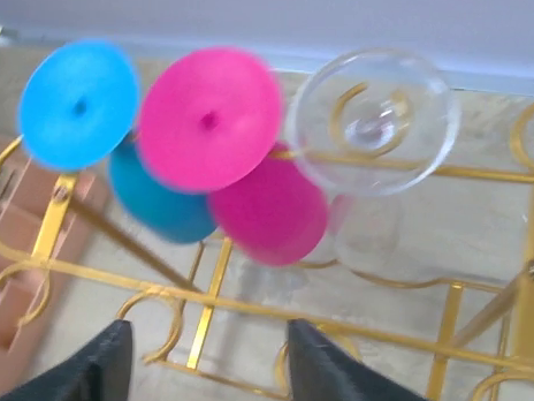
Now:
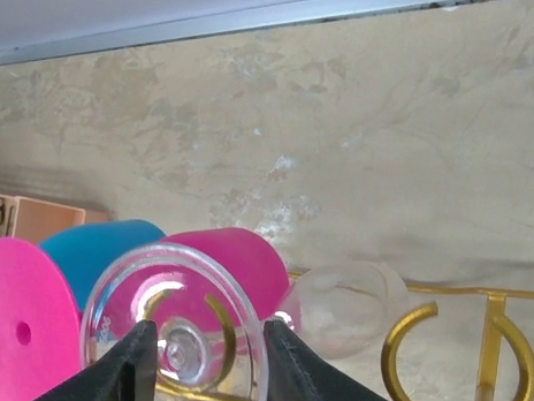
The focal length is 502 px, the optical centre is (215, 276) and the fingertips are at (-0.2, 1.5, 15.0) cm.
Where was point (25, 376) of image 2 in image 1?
[207, 154]
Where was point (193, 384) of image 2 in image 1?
[375, 150]
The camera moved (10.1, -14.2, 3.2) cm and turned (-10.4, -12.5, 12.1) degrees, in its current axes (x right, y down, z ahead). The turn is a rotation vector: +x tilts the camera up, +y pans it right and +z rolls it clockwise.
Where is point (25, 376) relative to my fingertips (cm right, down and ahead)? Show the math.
Same point in image 1: (207, 154)
Lens distortion: small
Without the rotation = (207, 154) rotated by (10.4, 12.5, -12.1) degrees = (282, 42)
Disparity in y = 42 - 376 = -334 px
Pixels from centre = 42 - 276 = -234 px
Depth = (focal length * move down - pixels from centre * move ahead) / disparity = (502 * (-14.2) - (-234) * 3.2) / (-334) = (-7128.4 - (-748.8)) / (-334) = -6379.6 / (-334) = 19.1 cm
Right of the camera = (x - centre x) * depth / focal length = (25 - 215) * 19.1 / 502 = -7.2 cm
Down from the camera = (y - centre y) * depth / focal length = (376 - 276) * 19.1 / 502 = 3.8 cm
Offset = (right, down, depth) - fingertips = (-7.2, 3.8, 19.1) - (-0.2, 1.5, 15.0) = (-7.0, 2.3, 4.1) cm
Is that point where the fingertips would close? no
